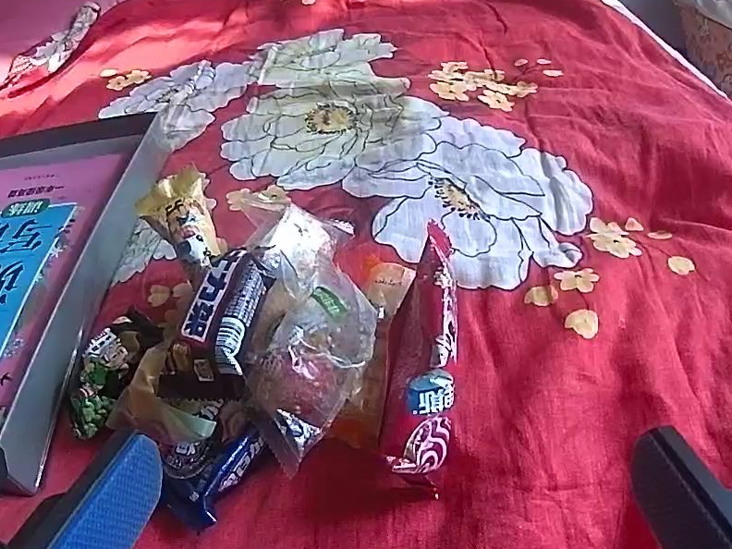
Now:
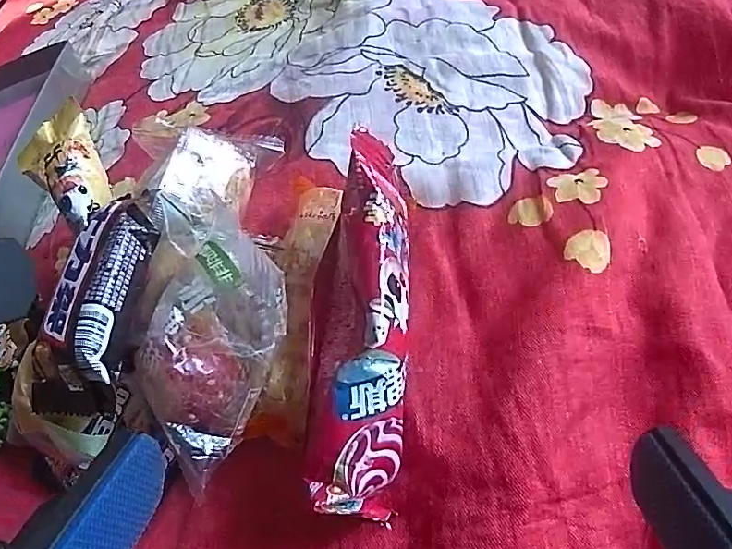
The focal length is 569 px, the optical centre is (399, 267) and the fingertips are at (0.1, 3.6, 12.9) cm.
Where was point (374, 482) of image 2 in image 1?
[430, 461]
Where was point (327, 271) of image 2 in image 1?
[400, 319]
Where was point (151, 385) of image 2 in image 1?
[268, 382]
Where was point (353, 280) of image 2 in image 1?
[422, 324]
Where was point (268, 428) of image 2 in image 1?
[342, 431]
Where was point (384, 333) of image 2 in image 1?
[445, 359]
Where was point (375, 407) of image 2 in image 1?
[436, 407]
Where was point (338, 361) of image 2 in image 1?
[409, 377]
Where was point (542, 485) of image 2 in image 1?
[545, 475]
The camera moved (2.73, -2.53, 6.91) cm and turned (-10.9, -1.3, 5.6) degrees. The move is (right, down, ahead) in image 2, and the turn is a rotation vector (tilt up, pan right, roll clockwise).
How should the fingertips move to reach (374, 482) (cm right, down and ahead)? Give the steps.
Same point in image 1: (430, 461)
Lens distortion: small
Corrected for the turn = (430, 461) rotated by (10.9, 1.3, -5.6) degrees = (454, 342)
Disparity in y = 342 − 482 = -140 px
Pixels from centre = 342 − 267 = 75 px
Depth = (focal length × move down − pixels from centre × move ahead) / disparity = (569 × (-2.53) − 75 × 6.91) / (-140) = (-1439.57 − 518.25) / (-140) = -1957.82 / (-140) = 14.0 cm
Right of the camera ≈ -0.6 cm
Down from the camera ≈ 5.6 cm
Offset = (right, down, depth) − fingertips = (-0.6, 5.6, 14.0) − (0.1, 3.6, 12.9) = (-0.7, 2.0, 1.1) cm
Is that point where the fingertips would close? no
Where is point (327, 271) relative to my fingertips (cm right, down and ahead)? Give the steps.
Same point in image 1: (400, 319)
Lens distortion: small
Corrected for the turn = (400, 319) rotated by (10.9, 1.3, -5.6) degrees = (413, 210)
Disparity in x = 413 − 327 = 86 px
Pixels from centre = 413 − 399 = 14 px
Depth = (focal length × move right − pixels from centre × move ahead) / disparity = (569 × 2.73 − 14 × 6.91) / 86 = (1553.37 − 96.74) / 86 = 1456.63 / 86 = 16.9 cm
Right of the camera = (x − centre x) × depth / focal length = (327 − 399) × 16.9 / 569 = -2.1 cm
Down from the camera = (y − centre y) × depth / focal length = (271 − 267) × 16.9 / 569 = 0.1 cm
Offset = (right, down, depth) − fingertips = (-2.1, 0.1, 16.9) − (0.1, 3.6, 12.9) = (-2.2, -3.5, 4.0) cm
Is that point where the fingertips would close? no
